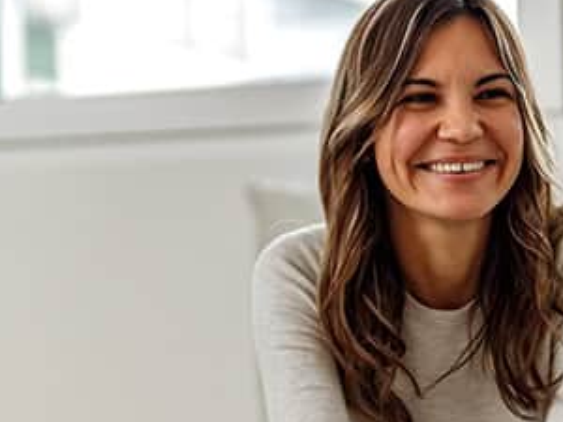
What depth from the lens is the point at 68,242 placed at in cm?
289

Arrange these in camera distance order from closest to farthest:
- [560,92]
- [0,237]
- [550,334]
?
[550,334] → [560,92] → [0,237]

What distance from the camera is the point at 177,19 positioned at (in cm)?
290

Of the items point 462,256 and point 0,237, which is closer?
point 462,256

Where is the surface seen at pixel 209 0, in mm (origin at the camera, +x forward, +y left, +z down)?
(2868, 128, -373)

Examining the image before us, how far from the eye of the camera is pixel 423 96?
173 centimetres

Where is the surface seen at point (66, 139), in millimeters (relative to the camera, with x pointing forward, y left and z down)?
(2918, 387, -128)

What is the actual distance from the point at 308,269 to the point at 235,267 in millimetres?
958

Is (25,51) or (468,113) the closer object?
(468,113)

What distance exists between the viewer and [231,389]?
272cm

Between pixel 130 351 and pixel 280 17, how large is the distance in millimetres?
638

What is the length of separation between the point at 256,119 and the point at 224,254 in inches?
9.3

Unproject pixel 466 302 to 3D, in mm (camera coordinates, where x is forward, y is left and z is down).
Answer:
(1758, -203, 101)

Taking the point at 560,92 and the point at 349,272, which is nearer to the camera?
the point at 349,272

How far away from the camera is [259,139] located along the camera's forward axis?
2726 mm

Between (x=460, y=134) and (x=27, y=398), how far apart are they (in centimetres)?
146

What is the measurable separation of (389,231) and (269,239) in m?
0.52

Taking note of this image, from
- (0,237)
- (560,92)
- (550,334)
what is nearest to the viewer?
(550,334)

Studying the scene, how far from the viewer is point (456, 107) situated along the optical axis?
1.71 metres

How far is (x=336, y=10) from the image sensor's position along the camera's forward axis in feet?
8.92

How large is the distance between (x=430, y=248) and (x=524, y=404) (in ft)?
0.65

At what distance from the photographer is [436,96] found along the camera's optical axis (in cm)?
173

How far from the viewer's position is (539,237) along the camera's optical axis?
1741mm
